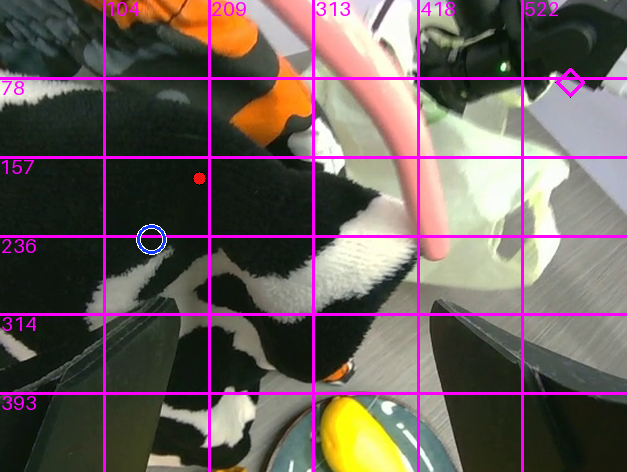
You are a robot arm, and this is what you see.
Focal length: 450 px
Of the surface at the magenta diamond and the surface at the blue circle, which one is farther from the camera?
The surface at the magenta diamond is farther.

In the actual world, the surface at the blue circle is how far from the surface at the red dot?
My estimate is 1.0 inches.

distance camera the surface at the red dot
Roughly 3.9 inches from the viewpoint.

